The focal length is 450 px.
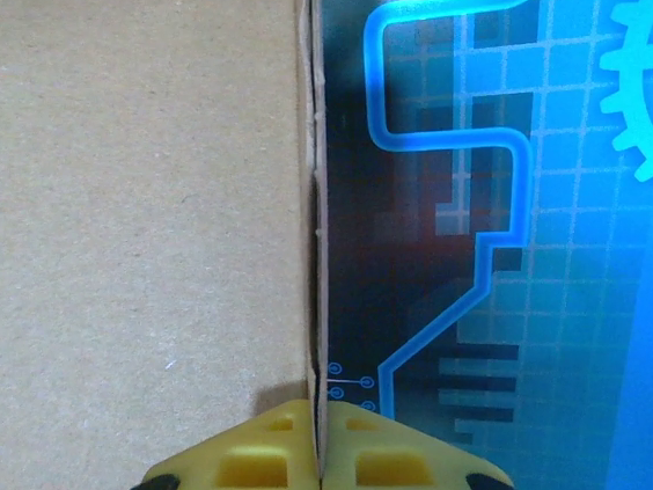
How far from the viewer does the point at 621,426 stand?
1.662ft

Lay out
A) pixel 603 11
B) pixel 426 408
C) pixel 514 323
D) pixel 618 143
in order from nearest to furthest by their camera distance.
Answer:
pixel 603 11, pixel 618 143, pixel 514 323, pixel 426 408

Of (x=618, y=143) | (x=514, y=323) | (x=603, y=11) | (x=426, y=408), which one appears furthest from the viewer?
(x=426, y=408)

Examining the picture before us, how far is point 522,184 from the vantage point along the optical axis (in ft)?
1.451

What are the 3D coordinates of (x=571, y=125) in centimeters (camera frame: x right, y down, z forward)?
(22.2, -10.8, 41.6)

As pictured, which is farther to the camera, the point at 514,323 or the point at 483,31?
the point at 514,323

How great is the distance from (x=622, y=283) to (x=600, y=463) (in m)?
0.232

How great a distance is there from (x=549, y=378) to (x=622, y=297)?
11.7cm

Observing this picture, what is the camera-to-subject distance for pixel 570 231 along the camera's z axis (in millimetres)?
448

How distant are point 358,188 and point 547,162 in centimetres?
18.1

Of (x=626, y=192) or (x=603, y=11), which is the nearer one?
(x=603, y=11)

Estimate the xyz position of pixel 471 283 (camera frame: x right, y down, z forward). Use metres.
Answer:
(0.155, 0.041, 0.486)

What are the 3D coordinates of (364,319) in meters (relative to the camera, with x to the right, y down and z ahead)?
(0.043, 0.086, 0.526)

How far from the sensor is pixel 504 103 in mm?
421

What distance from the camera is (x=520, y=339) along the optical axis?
496 millimetres

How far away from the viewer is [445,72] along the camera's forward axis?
0.422 m

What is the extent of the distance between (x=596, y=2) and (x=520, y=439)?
460 millimetres

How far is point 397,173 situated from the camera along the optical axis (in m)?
0.461

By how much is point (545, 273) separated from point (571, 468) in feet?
0.843

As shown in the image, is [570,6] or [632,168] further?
[632,168]

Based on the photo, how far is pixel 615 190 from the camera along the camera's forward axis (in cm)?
42.7

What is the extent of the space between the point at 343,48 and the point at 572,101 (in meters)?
0.213

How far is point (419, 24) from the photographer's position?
16.23 inches
